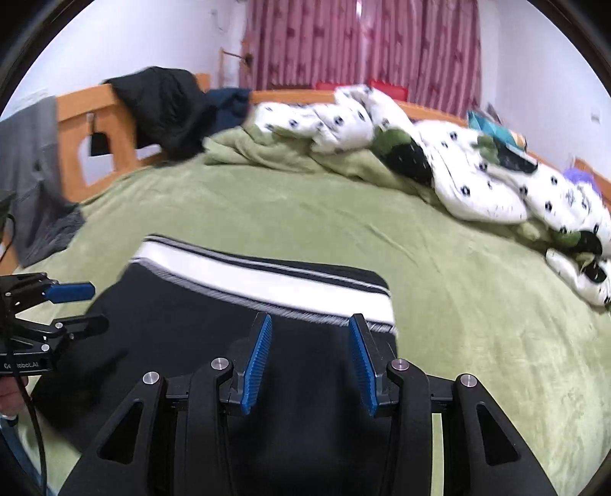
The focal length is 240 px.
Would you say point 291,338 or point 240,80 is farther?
point 240,80

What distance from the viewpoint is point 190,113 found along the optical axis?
0.68 metres

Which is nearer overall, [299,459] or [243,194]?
[299,459]

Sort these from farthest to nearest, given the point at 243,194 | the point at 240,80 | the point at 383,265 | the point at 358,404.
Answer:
the point at 240,80
the point at 243,194
the point at 383,265
the point at 358,404

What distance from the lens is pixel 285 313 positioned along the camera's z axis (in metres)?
0.19

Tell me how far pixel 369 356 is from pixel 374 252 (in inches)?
11.19

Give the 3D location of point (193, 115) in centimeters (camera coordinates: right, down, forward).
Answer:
(-44.4, -55.1, 68.9)

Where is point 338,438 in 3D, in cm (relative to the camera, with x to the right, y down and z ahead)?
(1.7, 11.0, 11.3)

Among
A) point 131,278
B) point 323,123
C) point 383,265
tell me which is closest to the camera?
point 131,278

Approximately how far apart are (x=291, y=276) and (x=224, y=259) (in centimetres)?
7.5

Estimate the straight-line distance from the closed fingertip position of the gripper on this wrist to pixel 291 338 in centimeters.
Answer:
5.1

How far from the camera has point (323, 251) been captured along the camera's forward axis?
0.35 m

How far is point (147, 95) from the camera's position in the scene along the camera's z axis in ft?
1.69

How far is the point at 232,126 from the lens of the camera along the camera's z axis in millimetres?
835

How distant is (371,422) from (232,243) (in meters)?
0.31

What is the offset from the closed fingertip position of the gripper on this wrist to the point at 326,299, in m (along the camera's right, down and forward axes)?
(0.013, -0.004, 0.066)

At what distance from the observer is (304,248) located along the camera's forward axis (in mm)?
353

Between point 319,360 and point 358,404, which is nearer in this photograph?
point 358,404

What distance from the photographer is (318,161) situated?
2.090ft

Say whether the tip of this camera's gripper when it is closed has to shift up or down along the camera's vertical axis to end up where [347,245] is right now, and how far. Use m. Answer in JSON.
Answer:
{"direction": "up", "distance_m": 0.059}

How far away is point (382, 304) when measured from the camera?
0.622 ft

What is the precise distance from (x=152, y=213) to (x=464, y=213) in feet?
2.37

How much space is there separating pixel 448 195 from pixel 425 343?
0.41 metres

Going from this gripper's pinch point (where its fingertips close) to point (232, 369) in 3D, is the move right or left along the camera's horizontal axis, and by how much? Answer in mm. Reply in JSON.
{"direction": "left", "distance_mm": 29}

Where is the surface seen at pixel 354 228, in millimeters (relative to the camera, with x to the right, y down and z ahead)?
(78, -56, 407)

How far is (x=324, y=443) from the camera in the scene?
0.364 feet

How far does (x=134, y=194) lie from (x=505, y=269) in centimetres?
92.6
